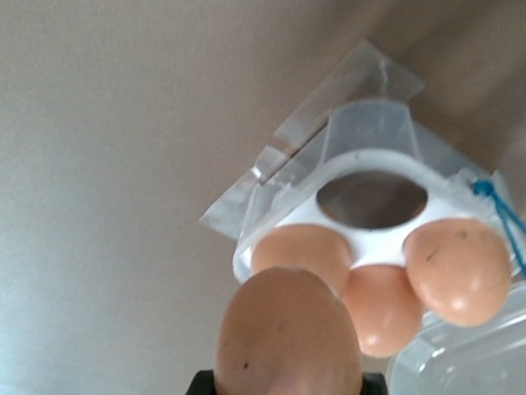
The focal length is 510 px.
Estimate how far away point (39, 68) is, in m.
0.198
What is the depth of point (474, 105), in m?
0.198
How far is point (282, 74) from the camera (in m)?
0.193
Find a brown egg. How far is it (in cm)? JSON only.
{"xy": [289, 361], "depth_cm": 14.0}
